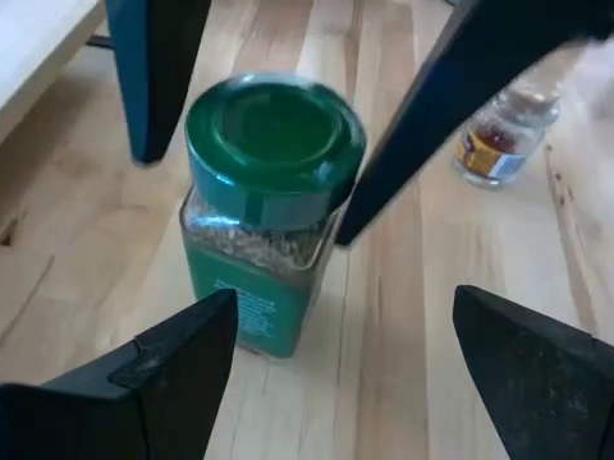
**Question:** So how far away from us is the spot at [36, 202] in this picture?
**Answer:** 206 millimetres.

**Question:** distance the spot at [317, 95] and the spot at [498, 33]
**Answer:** 44 millimetres.

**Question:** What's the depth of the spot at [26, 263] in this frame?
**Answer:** 186 millimetres.

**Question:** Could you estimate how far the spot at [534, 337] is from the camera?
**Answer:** 74 millimetres.

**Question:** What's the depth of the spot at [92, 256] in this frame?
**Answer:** 192 millimetres.

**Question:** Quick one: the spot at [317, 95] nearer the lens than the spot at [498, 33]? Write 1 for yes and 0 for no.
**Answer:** 0

